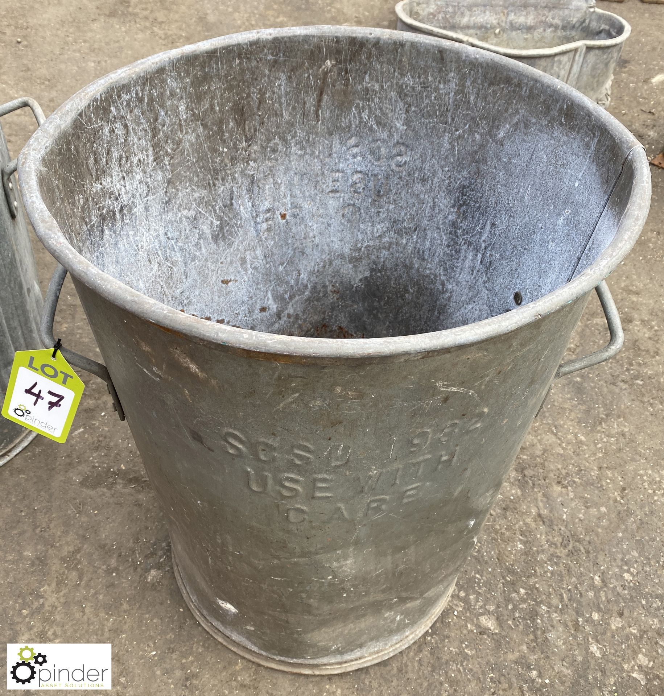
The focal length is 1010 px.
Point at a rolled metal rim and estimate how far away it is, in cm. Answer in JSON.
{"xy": [305, 343], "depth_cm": 68.2}
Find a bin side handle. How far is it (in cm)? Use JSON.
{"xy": [67, 351], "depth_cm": 84.8}
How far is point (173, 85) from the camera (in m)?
0.991
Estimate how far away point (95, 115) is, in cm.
91.3
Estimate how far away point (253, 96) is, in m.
1.060
